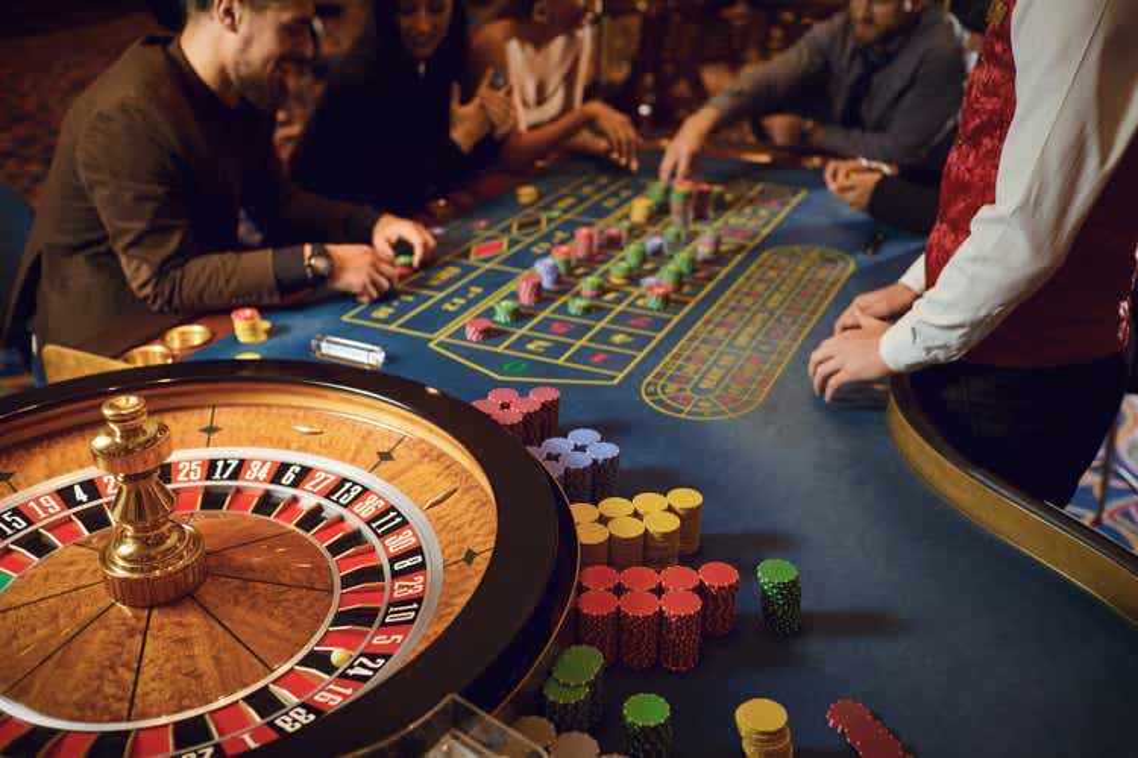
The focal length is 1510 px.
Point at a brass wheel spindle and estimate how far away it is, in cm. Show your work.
Position in the image: (143, 511)
Edges: (122, 396), (160, 602)
Apparent size = √((160 - 122)² + (602 - 396)²) = 209 px
Actual size ≈ 17.0 cm
Depth = focal length × actual size / apparent size = 1510 × 17.0 / 209 = 122.8 cm
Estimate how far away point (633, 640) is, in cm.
125.9
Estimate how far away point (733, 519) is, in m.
1.442
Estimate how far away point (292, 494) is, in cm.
137.8
